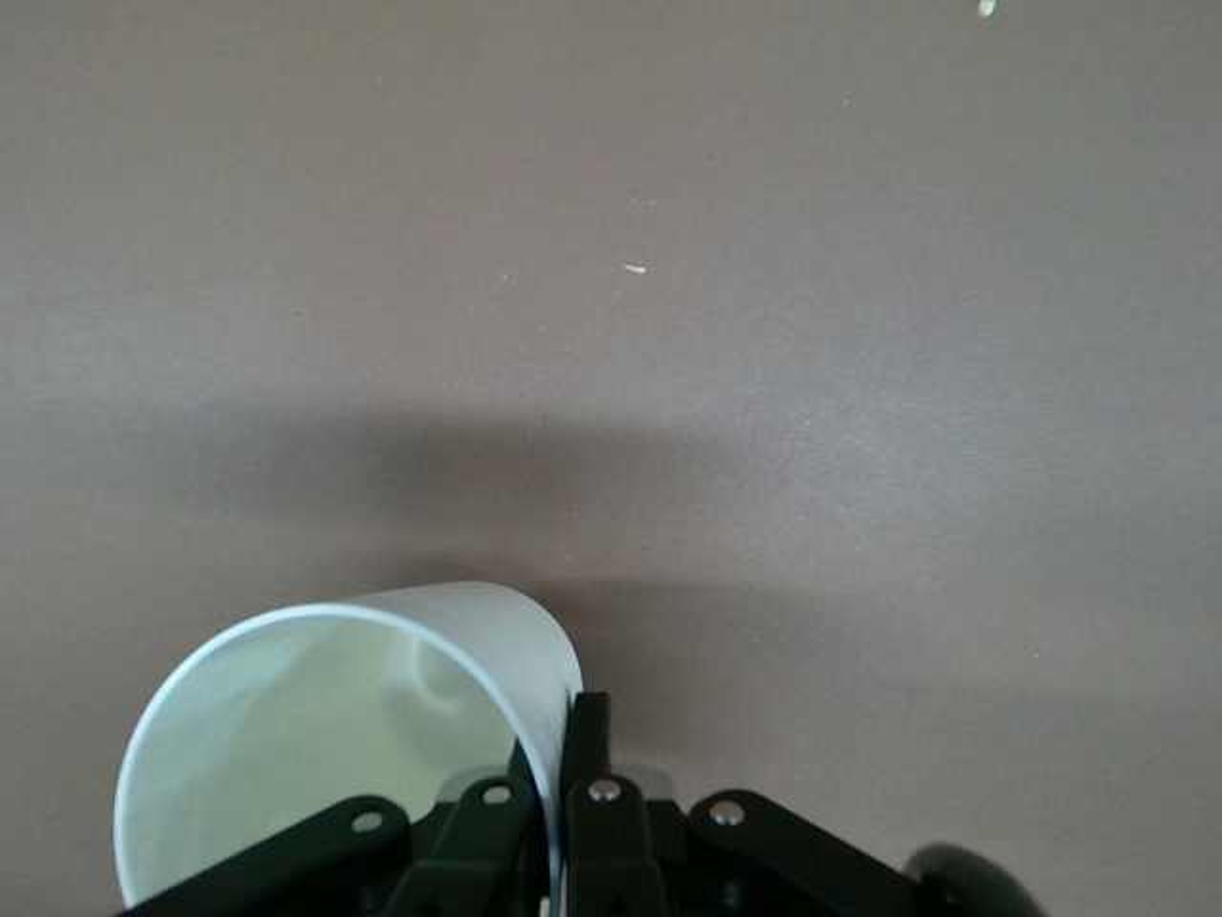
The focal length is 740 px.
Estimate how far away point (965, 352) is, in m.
0.214
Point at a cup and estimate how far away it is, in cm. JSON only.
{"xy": [308, 707], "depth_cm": 18.1}
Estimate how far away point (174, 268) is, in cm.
22.7
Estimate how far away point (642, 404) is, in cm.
21.9
